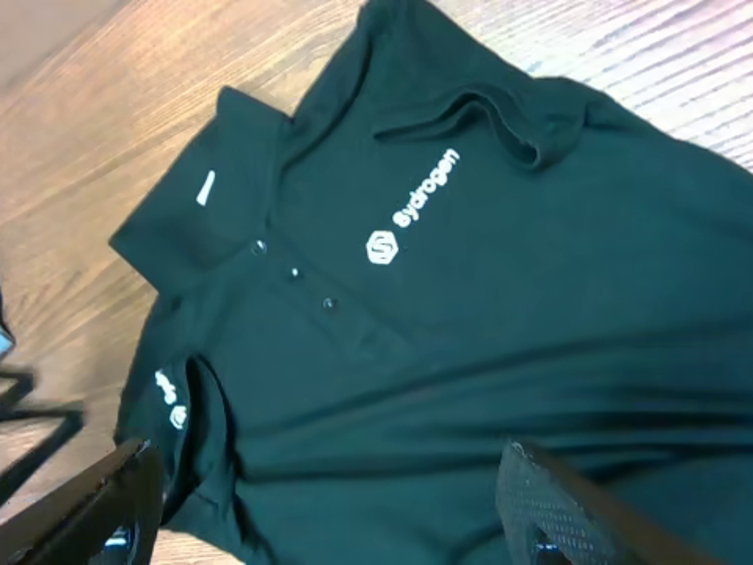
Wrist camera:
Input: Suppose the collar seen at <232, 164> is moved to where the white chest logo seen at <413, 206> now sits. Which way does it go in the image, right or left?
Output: right
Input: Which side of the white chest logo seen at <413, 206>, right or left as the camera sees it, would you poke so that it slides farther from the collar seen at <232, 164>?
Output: left
